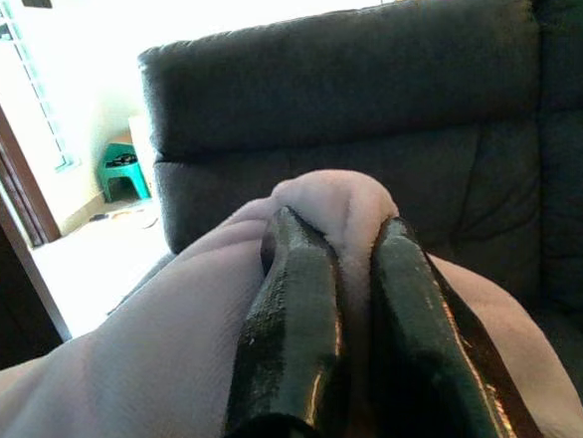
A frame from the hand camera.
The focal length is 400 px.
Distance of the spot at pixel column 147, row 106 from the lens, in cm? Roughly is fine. The camera is 69 cm from the spot at pixel column 147, row 106.
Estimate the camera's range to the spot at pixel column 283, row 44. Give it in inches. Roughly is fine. The camera is 24 in from the spot at pixel column 283, row 44.
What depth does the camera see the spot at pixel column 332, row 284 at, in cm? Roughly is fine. Looks like 6 cm.
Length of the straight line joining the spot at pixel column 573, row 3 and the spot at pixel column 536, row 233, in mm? Looks like 338 mm.
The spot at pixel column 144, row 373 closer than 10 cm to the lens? Yes.
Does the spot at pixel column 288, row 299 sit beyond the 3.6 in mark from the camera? No.
